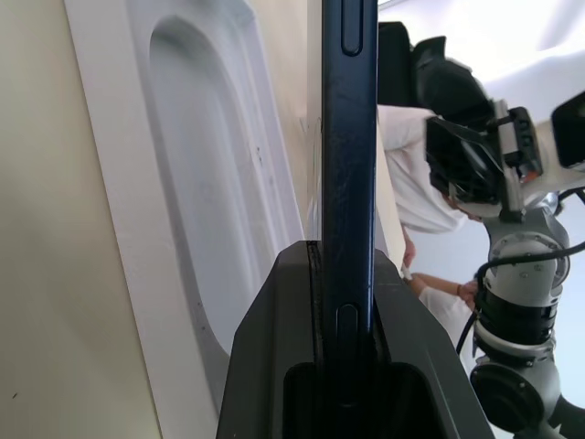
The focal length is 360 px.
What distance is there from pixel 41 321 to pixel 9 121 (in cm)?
4.7

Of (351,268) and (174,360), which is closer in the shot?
(351,268)

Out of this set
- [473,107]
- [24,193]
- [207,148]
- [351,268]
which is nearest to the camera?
[351,268]

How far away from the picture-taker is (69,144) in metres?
0.094

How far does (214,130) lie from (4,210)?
0.344 feet

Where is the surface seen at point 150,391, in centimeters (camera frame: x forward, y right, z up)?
(10.2, -4.1, -4.9)

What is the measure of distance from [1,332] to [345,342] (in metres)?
0.069

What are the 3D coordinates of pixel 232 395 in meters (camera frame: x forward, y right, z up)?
(0.055, -0.009, -0.027)

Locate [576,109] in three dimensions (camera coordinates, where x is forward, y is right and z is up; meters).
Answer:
(0.205, 0.165, 0.065)

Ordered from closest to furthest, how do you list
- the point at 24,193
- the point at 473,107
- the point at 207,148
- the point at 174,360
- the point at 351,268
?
1. the point at 351,268
2. the point at 24,193
3. the point at 174,360
4. the point at 207,148
5. the point at 473,107

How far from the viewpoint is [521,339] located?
298mm

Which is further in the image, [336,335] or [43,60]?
[43,60]

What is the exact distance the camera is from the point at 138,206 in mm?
107

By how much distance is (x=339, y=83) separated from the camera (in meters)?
0.062

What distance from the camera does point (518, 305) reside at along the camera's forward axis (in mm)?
291

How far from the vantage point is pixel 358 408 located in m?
0.062

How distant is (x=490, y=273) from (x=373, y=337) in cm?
28.1

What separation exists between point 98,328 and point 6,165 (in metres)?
0.045

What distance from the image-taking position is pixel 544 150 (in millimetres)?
211

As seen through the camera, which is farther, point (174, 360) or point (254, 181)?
point (254, 181)

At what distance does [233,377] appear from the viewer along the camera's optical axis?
0.189ft

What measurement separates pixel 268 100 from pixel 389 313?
0.172 meters

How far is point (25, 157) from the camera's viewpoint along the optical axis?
8.3 cm
